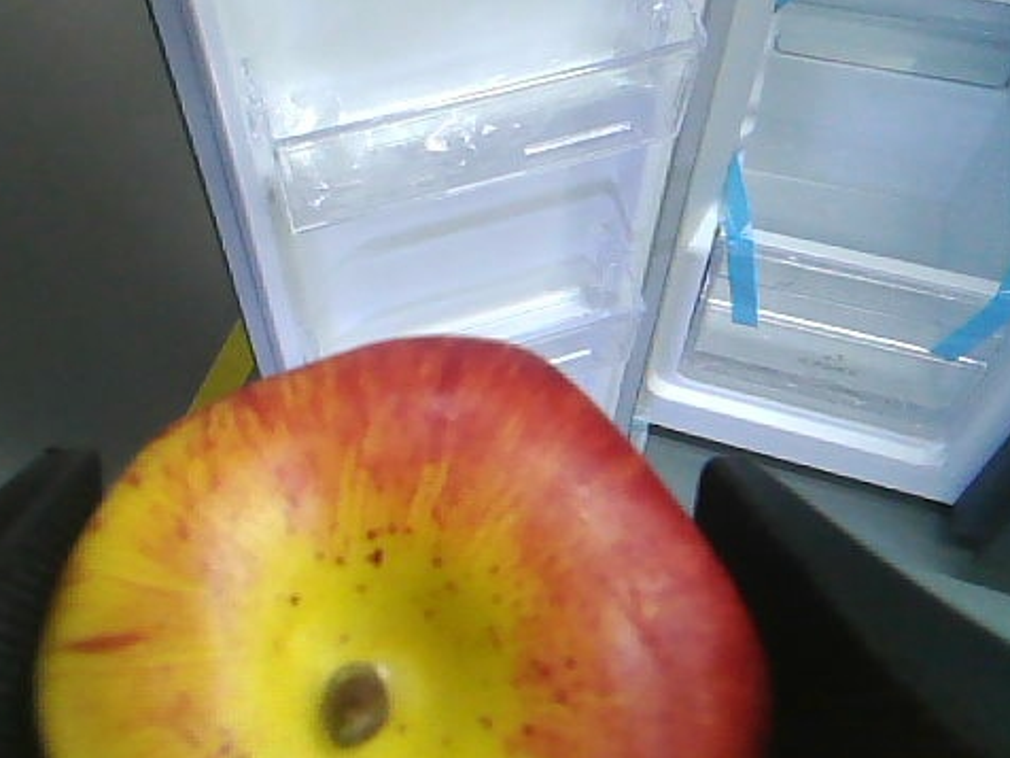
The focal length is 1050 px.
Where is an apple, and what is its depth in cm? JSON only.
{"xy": [395, 578], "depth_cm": 9.2}
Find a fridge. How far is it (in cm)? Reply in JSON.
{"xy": [684, 94], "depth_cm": 71.8}
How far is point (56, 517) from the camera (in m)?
0.097
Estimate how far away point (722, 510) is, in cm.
10.6
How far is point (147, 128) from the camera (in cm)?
172.2
